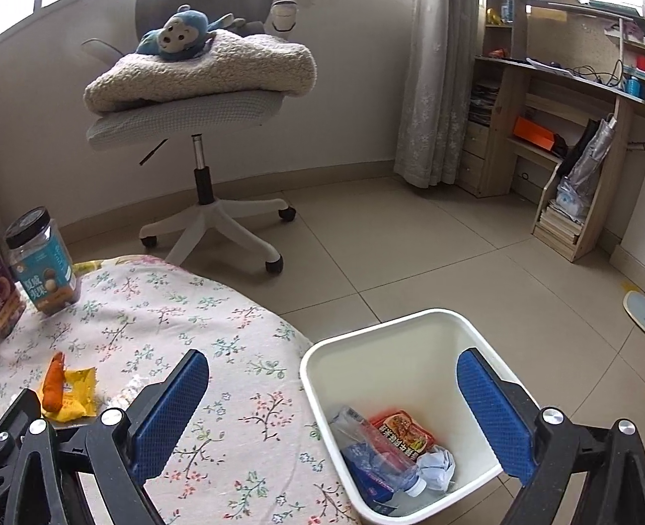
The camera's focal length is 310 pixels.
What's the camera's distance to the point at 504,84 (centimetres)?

Approximately 105.2cm

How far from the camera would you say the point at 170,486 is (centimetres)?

Approximately 19.7cm

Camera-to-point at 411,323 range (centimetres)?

Approximately 37.1cm

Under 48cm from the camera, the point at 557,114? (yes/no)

No

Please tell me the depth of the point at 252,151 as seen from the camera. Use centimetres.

Approximately 124.0cm

